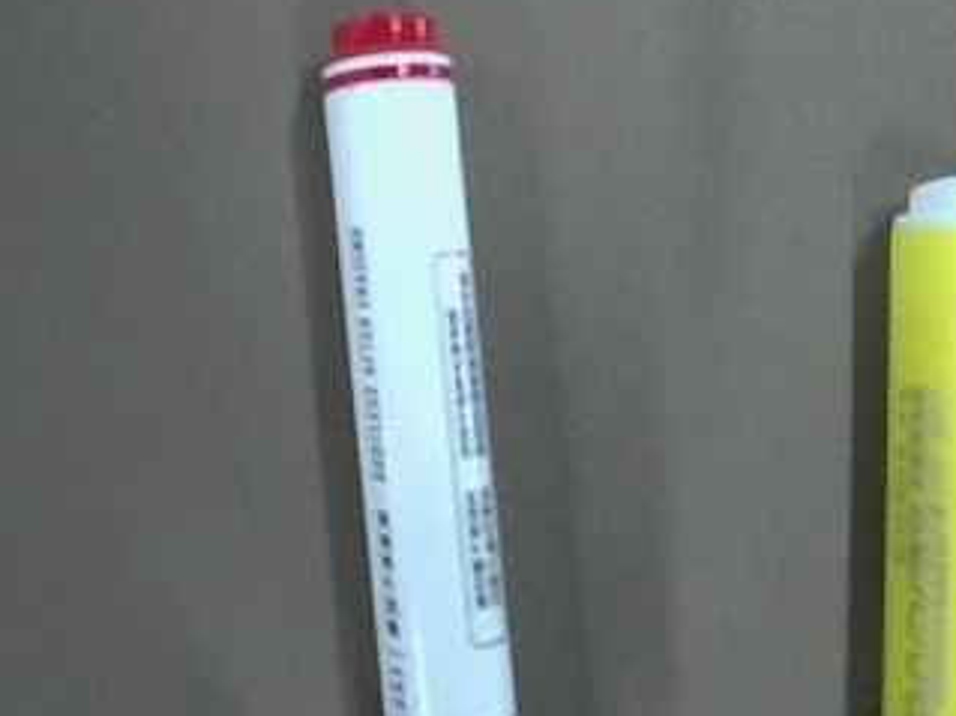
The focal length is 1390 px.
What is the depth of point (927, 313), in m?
0.16
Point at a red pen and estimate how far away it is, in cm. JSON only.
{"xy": [424, 438], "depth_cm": 16.0}
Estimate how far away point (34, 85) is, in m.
0.17
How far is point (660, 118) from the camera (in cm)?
17.6
